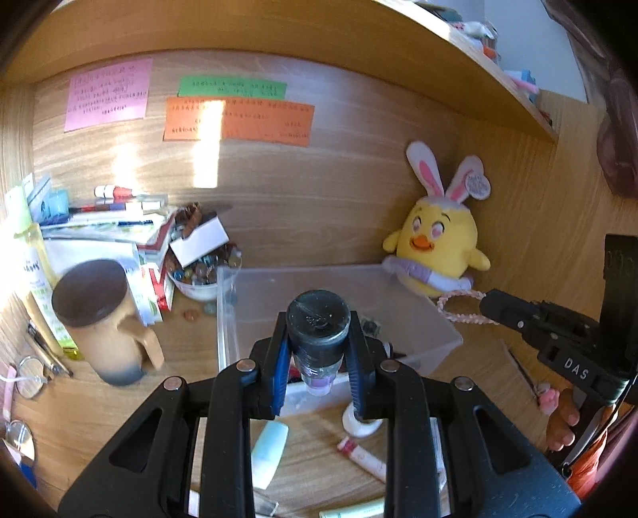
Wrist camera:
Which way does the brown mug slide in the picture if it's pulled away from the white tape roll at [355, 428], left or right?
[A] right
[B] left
[B] left
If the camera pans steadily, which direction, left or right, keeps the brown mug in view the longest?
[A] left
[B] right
[A] left
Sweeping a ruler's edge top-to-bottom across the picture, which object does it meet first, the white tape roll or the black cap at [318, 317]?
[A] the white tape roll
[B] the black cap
[B] the black cap
